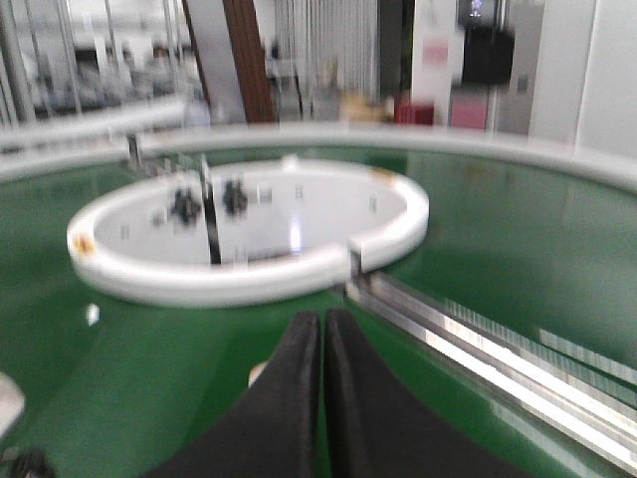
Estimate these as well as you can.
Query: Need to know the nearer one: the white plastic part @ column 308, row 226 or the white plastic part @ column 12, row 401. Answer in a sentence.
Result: The white plastic part @ column 12, row 401 sits closer.
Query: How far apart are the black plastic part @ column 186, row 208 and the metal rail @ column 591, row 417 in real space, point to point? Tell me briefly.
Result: Straight line: 33.5 inches.
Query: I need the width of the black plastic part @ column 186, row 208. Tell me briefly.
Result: About 2.2 inches across.
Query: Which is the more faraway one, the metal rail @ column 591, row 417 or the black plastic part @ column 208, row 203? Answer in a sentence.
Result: The black plastic part is the farther one.
